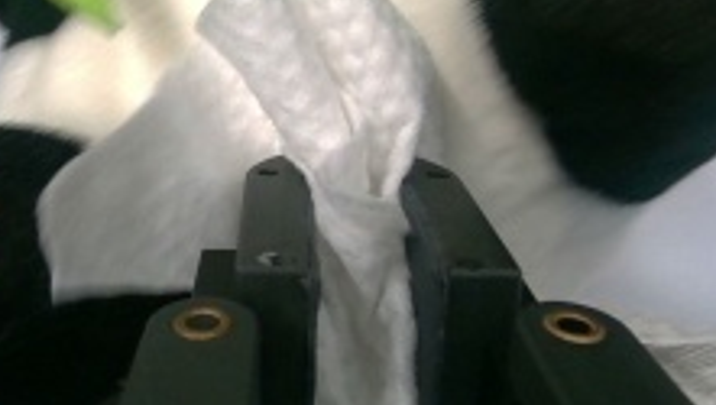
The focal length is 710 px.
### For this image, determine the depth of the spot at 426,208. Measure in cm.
Approx. 8.8 cm.

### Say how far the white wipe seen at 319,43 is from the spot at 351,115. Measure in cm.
Approx. 1.2 cm.

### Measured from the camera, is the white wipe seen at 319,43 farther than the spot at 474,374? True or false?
True.

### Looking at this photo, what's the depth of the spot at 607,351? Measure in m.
Approx. 0.068 m.

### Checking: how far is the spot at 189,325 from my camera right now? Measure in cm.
Approx. 6.9 cm.

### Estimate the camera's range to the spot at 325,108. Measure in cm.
Approx. 10.2 cm.

